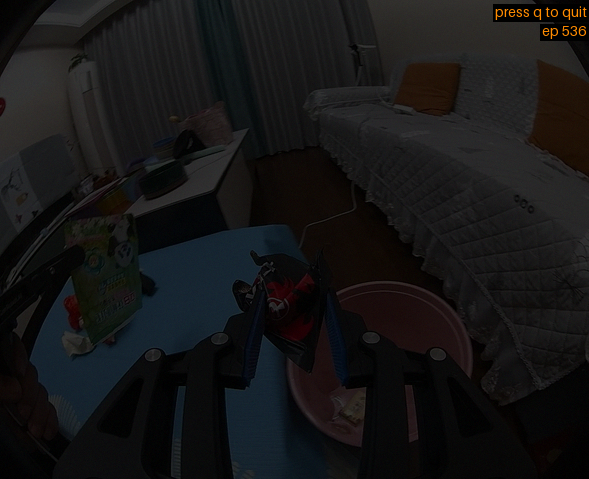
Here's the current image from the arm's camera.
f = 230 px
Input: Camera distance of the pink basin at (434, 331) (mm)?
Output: 287 millimetres.
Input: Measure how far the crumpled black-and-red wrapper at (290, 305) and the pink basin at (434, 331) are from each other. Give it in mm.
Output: 304 millimetres.
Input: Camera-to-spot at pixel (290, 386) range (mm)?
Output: 232 millimetres.
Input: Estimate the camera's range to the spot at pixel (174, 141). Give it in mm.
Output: 852 millimetres.
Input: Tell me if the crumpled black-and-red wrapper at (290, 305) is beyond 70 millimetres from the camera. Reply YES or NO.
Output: YES.
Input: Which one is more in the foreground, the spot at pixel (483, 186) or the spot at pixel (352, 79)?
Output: The spot at pixel (483, 186).
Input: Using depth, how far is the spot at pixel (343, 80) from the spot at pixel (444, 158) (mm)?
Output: 2011 millimetres.
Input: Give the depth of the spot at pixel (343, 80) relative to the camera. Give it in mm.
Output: 1823 millimetres.
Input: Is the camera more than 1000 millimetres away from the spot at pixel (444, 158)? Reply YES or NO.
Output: NO.
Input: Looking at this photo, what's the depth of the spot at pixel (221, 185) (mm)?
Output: 508 millimetres.
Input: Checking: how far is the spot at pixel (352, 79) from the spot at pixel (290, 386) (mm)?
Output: 2487 millimetres.
